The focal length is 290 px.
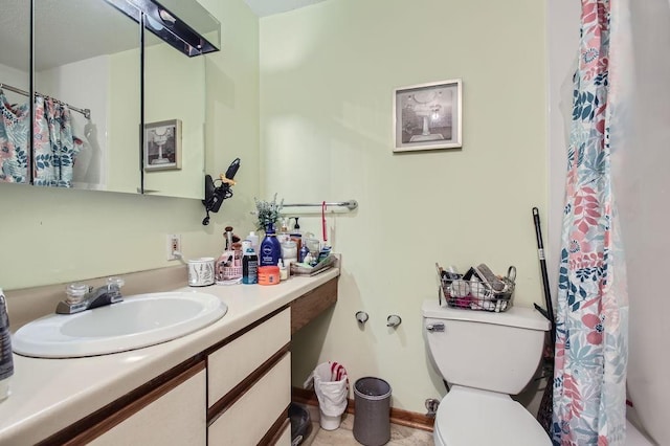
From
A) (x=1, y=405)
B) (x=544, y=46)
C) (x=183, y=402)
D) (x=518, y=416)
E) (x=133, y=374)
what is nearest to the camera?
(x=1, y=405)

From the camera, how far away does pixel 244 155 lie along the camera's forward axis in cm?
172

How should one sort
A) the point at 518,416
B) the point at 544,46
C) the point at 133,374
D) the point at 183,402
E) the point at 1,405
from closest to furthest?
the point at 1,405, the point at 133,374, the point at 183,402, the point at 518,416, the point at 544,46

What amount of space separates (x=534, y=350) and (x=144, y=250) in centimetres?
160

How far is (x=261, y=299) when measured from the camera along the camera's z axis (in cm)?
101

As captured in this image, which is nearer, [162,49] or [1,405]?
[1,405]

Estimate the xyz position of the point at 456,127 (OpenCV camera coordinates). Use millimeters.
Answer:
(606, -476, 1456)

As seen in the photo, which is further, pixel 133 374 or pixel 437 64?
pixel 437 64

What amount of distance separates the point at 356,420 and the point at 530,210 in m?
1.32

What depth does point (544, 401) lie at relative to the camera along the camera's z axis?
129cm

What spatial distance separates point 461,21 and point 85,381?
1.92 m

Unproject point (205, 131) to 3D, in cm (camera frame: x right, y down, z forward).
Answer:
(-64, -45, 145)

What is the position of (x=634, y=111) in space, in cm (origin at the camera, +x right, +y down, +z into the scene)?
(93, -35, 91)

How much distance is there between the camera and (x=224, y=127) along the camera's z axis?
1.57m

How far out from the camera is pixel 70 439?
46cm

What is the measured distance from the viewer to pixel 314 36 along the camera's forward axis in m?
1.73

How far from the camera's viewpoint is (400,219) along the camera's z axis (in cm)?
157

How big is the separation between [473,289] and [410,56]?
1.22 meters

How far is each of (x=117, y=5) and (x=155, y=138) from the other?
1.56 feet

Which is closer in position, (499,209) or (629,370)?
(629,370)

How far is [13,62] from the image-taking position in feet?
2.60

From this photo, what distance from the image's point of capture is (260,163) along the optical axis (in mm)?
1853

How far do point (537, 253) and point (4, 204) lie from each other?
6.28ft
